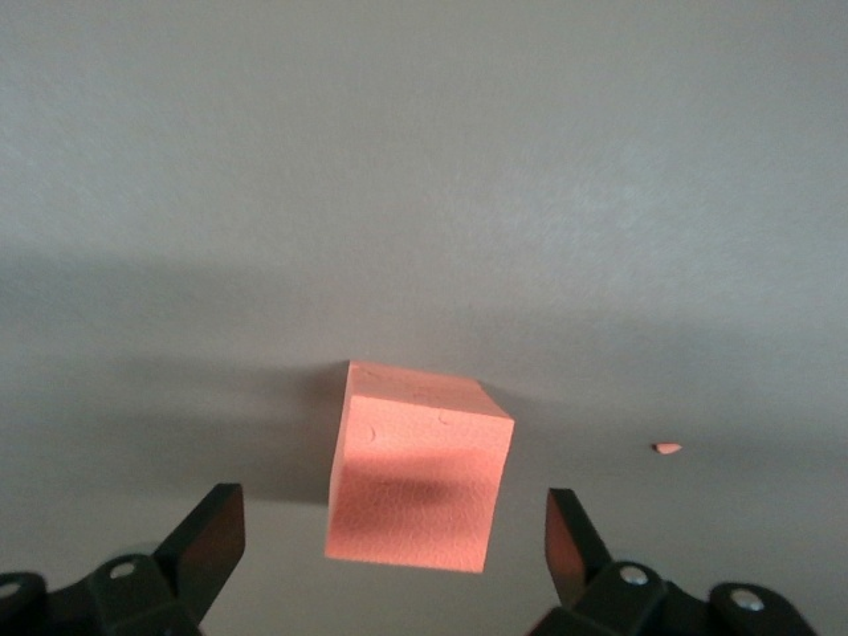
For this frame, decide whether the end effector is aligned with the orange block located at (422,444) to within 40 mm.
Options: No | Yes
Yes
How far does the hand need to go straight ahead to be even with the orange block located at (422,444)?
1.3 cm.
